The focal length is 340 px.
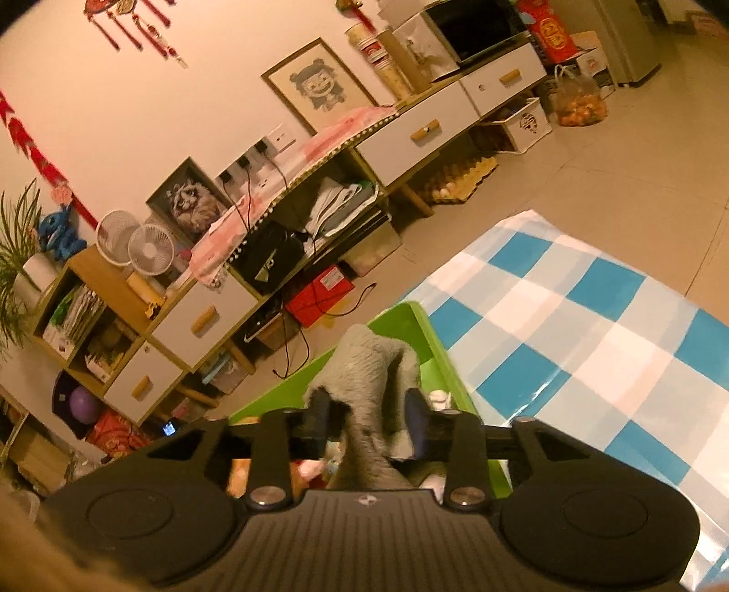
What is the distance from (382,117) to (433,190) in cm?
35.7

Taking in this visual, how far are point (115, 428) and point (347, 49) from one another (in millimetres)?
1825

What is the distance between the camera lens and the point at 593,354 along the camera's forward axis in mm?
201

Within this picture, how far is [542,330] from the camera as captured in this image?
244mm

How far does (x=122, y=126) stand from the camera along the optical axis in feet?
2.866

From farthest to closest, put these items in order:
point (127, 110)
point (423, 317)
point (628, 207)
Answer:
point (127, 110) > point (628, 207) > point (423, 317)

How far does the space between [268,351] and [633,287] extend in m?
1.169

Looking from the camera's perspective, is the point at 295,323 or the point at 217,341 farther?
the point at 295,323

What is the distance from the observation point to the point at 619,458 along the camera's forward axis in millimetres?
145

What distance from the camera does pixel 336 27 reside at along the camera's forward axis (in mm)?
968

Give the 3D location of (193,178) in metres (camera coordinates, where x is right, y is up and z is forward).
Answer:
(-0.639, 0.511, 1.063)

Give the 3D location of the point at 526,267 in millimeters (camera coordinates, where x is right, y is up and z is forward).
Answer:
(155, 48, 303)

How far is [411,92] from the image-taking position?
1105 millimetres

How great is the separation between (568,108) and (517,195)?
0.569 meters

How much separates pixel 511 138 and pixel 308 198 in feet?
2.611

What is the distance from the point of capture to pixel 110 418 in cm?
108.4

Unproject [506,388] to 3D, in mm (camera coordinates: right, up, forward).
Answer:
(103, -53, 232)

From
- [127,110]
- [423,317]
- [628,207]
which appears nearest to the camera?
[423,317]

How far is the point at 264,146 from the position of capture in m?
1.100

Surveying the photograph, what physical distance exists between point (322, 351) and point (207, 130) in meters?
0.906

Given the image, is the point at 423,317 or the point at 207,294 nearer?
the point at 423,317

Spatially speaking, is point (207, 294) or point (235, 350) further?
point (235, 350)

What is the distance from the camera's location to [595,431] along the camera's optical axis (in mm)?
167
